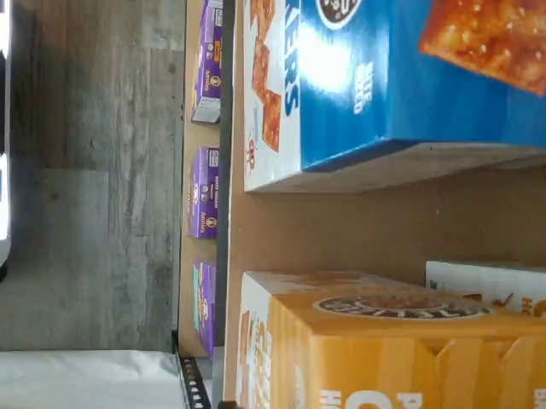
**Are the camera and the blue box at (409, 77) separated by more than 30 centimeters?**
no

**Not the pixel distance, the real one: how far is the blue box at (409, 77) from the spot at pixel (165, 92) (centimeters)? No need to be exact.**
roughly 97 centimeters

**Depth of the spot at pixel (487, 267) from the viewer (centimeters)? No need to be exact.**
roughly 29 centimeters

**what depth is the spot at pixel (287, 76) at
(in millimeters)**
roughly 223 millimeters

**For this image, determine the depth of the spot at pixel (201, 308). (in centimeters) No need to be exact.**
roughly 84 centimeters

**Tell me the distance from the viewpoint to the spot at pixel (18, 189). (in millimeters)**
roughly 967 millimeters

